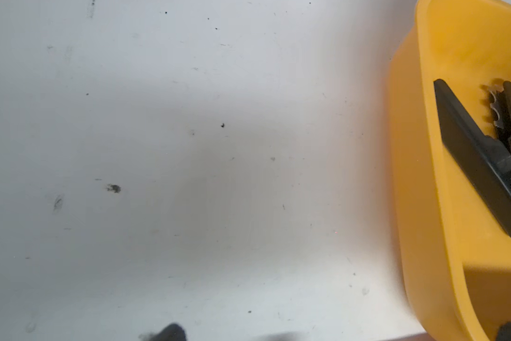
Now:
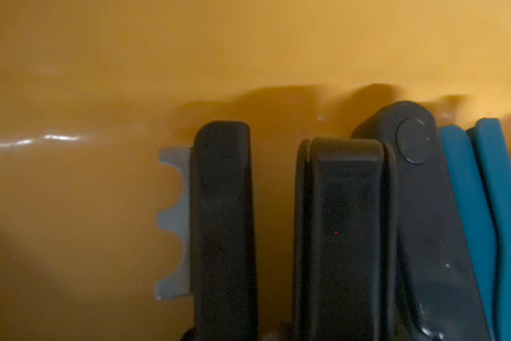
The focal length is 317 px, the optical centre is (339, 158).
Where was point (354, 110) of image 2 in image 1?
out of view
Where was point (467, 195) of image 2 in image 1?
out of view
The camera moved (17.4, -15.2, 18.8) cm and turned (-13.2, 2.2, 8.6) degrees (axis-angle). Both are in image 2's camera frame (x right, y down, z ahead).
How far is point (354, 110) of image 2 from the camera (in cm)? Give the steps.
Match in image 1: out of view, so can't triangulate
Depth ≈ 12.8 cm
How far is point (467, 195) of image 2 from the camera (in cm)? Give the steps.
Match in image 1: out of view, so can't triangulate
Depth ≈ 12.4 cm
